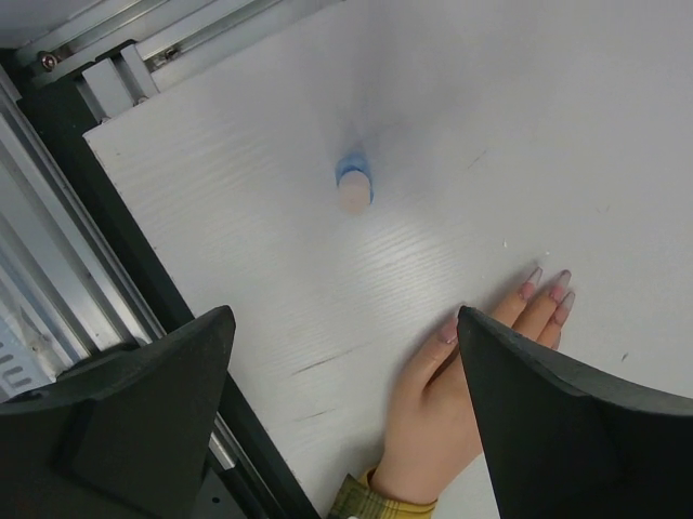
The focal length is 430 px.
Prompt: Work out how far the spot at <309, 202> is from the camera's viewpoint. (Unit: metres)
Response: 0.275 metres.

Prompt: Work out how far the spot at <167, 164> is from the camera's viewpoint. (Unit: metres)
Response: 0.270 metres.

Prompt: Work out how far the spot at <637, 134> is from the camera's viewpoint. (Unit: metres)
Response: 0.255 metres.

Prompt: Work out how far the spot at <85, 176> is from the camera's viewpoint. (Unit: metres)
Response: 0.286 metres.

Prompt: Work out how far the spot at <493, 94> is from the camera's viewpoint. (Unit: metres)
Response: 0.251 metres.

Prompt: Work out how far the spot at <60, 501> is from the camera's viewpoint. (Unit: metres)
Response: 0.065 metres.

